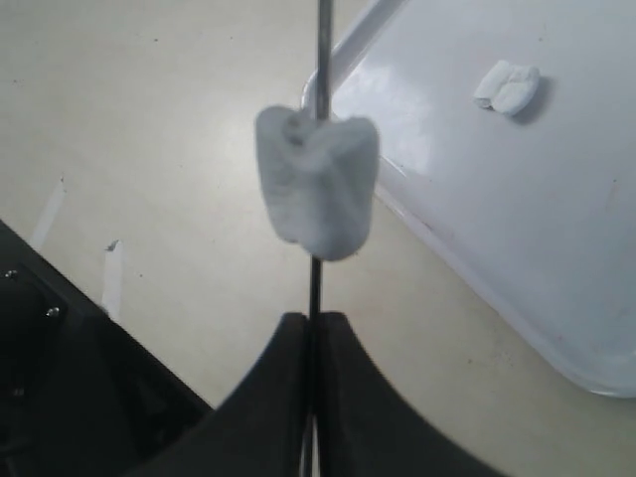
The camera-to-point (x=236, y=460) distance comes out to 6.1 centimetres.
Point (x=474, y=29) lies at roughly 29.3 centimetres from the camera.
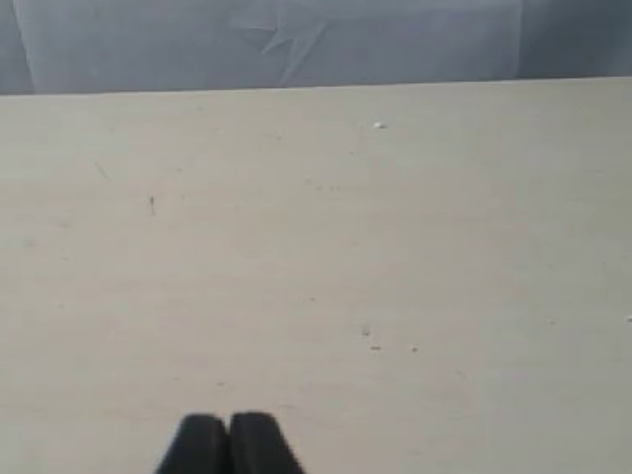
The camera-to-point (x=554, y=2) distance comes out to 80.6 centimetres.
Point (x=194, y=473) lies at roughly 9.5 centimetres from the camera.
